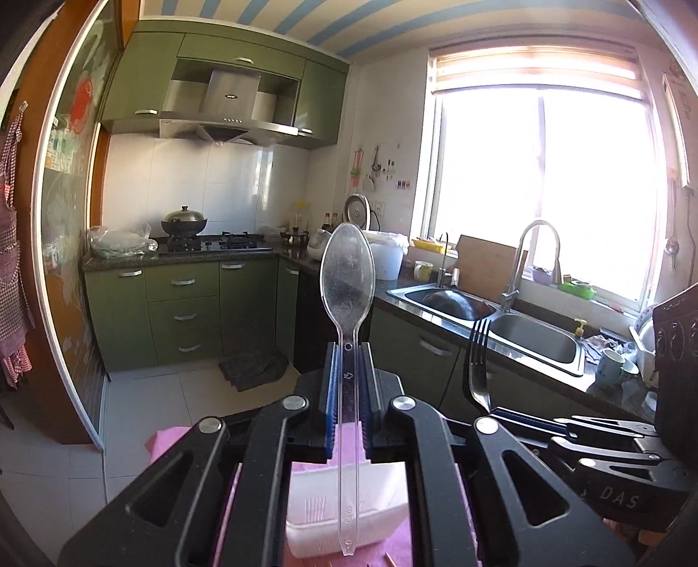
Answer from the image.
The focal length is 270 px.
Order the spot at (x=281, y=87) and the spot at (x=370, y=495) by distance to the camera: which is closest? the spot at (x=370, y=495)
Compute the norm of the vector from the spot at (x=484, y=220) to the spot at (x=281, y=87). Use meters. 1.77 m
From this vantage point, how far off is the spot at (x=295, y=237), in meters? 1.94 m
